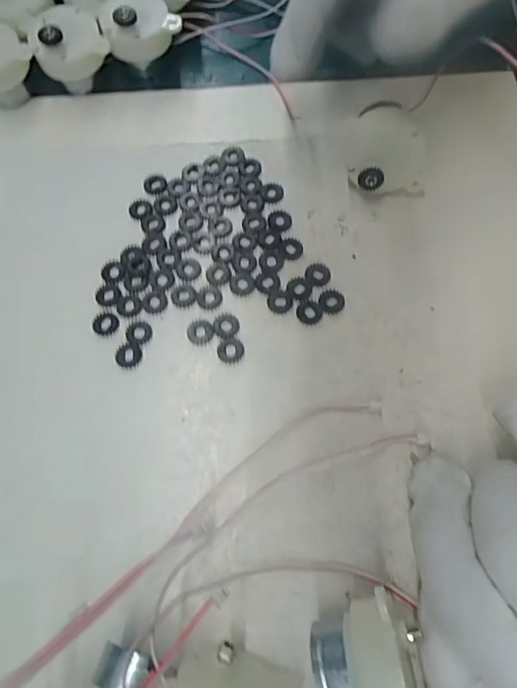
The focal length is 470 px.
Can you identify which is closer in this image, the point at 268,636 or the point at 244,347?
the point at 268,636

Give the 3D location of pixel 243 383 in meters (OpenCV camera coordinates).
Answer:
(-0.006, 0.016, 0.183)

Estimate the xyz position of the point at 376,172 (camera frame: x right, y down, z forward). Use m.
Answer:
(0.049, -0.072, 0.194)

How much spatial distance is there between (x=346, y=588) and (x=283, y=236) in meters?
0.140

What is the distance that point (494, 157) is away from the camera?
0.220 meters

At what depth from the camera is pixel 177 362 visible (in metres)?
0.186

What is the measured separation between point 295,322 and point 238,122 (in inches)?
4.31

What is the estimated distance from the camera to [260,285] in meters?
0.196

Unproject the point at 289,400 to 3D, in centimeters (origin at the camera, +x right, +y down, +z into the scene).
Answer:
(1.2, 2.2, 18.1)

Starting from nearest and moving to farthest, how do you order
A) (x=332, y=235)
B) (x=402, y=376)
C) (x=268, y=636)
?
(x=268, y=636), (x=402, y=376), (x=332, y=235)

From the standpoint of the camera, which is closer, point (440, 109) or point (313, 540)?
point (313, 540)

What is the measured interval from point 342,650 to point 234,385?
0.306 feet

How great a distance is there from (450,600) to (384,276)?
0.396ft

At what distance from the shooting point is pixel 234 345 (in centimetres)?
18.8

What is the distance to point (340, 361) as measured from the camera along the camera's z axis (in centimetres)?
18.6

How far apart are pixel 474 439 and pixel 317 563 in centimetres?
7.2

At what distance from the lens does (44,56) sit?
0.703 feet

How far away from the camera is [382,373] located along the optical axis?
0.183 metres

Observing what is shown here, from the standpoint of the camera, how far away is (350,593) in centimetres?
15.8

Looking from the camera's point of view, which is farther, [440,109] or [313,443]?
[440,109]

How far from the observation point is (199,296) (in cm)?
19.5

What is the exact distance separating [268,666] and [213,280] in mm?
140

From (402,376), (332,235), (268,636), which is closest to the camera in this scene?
(268,636)
